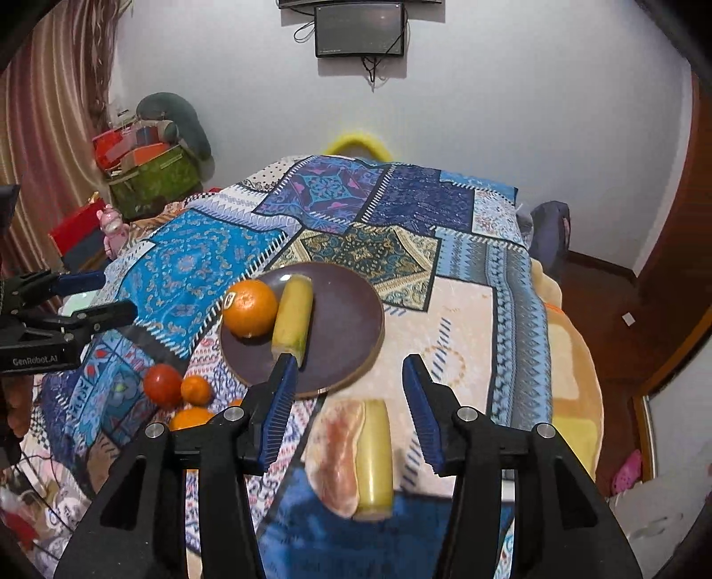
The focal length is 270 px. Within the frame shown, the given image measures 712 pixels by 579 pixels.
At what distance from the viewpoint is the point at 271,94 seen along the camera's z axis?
3.532 ft

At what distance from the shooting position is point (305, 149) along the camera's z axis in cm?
127.7

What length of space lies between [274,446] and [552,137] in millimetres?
1546

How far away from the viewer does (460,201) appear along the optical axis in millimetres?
506

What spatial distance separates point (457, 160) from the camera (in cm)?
115.5

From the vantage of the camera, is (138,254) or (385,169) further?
(385,169)

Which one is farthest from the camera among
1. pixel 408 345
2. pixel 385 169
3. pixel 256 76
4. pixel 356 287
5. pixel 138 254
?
pixel 256 76

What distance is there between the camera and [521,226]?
606 millimetres

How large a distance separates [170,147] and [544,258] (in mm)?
2054

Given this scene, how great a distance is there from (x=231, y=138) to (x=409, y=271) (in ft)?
4.65

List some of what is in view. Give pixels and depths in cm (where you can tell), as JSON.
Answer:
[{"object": "red tomato", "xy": [163, 385], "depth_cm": 22.4}, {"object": "screen", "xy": [359, 29]}, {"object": "brown plate", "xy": [347, 321], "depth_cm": 31.7}, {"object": "cloth-covered table", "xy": [463, 321], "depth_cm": 32.4}]

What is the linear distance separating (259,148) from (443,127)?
0.96m

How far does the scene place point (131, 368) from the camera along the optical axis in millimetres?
254

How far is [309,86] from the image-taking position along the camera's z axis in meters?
1.03

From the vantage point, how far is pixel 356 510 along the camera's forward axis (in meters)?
0.16

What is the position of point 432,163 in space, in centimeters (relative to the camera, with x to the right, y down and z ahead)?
(41.7, -64.6, 120.1)

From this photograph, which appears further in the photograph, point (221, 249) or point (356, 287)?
point (221, 249)

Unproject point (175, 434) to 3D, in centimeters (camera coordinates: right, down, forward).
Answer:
(-5.3, 4.3, 6.5)
